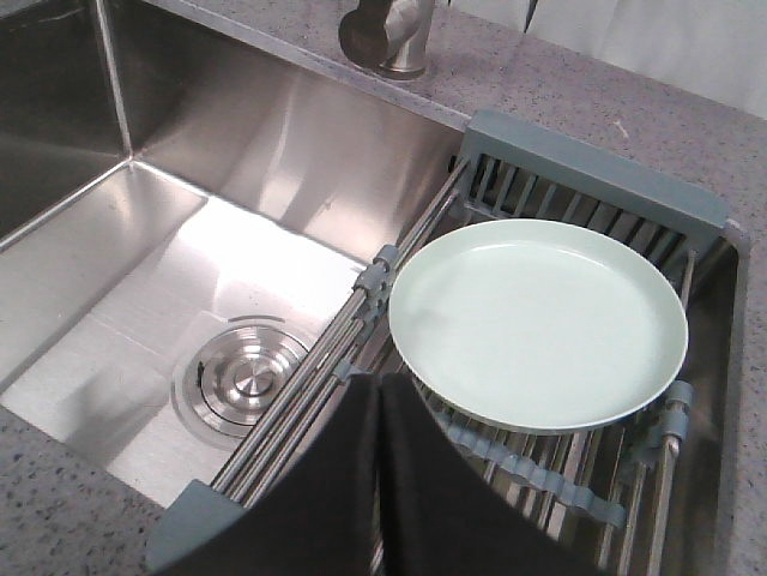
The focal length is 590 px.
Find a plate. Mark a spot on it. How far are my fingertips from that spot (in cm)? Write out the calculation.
Where the fingertips would meet: at (384, 417), depth: about 12.0 cm
Plate: at (539, 324), depth: about 36.6 cm
Forward = object depth - fingertip depth = 36.6 - 12.0 = 24.6 cm
Right of the fingertips: about 9.6 cm
Down from the fingertips: about 0.3 cm
Total distance = sqrt(forward^2 + right^2 + down^2) = sqrt(24.6^2 + 9.6^2 + 0.3^2) = 26.4 cm
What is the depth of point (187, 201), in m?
0.650
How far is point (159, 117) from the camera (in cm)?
62.2
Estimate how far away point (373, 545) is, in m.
0.062
